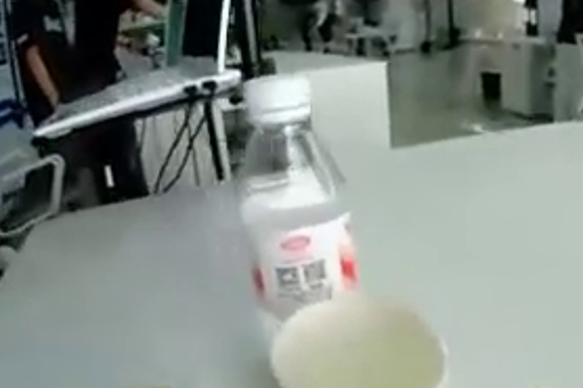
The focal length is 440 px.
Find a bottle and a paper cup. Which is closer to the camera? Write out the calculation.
Bottle: pixel (292, 208), depth ≈ 20.2 cm
Paper cup: pixel (357, 361), depth ≈ 16.8 cm
Comparison: 16.8 < 20.2
Answer: paper cup
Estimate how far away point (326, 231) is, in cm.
20.8
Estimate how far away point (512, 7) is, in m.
4.774
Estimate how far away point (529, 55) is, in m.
3.778
